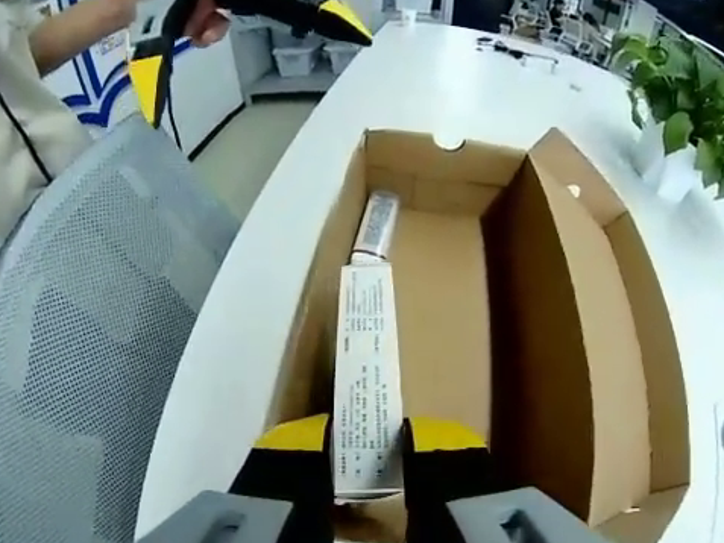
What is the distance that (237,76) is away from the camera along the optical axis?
6.165 ft

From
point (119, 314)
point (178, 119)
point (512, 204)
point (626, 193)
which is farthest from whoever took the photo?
point (178, 119)

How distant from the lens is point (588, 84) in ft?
2.472

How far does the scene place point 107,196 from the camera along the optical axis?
0.654 feet

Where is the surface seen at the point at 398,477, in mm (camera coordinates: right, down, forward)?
(13, 74, 98)

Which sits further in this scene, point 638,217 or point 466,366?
point 638,217

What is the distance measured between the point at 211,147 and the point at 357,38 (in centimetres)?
203.4

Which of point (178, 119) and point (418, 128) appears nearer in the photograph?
point (418, 128)

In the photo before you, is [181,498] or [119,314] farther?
[119,314]

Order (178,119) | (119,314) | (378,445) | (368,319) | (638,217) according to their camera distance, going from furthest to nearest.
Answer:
(178,119)
(638,217)
(119,314)
(368,319)
(378,445)

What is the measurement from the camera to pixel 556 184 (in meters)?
0.249

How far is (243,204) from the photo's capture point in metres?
1.492

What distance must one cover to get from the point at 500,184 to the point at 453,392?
19.6 cm

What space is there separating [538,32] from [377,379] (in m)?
6.121

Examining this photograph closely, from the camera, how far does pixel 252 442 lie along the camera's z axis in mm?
196

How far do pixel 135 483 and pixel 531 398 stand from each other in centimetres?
32.6

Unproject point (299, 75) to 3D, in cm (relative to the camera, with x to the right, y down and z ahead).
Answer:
(-48.8, -152.4, 211.2)

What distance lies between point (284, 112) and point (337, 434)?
2.383m

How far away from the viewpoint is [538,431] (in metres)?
0.158

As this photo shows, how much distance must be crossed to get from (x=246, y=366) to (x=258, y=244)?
12.5cm

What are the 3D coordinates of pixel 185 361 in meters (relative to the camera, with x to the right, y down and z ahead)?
(-0.148, 0.075, 0.231)

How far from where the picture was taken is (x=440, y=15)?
1.496 m

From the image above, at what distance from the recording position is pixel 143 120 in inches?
8.29
